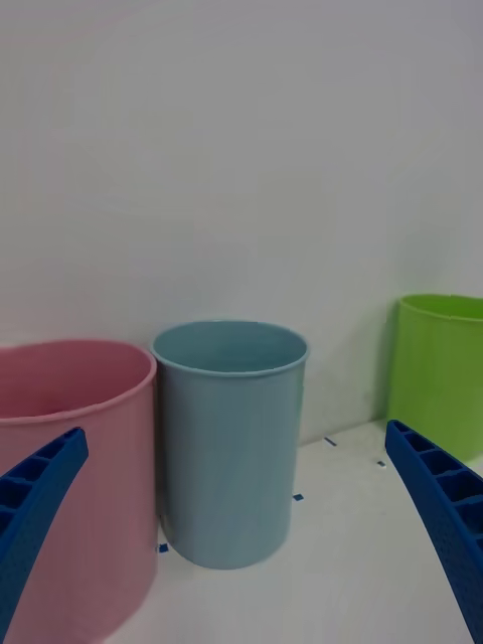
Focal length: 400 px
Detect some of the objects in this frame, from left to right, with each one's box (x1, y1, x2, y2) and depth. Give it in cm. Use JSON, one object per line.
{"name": "pink bin", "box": [0, 340, 156, 644], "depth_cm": 31.6}
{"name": "light blue bin", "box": [153, 321, 308, 569], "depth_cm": 34.3}
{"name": "green bin", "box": [387, 295, 483, 461], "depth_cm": 56.8}

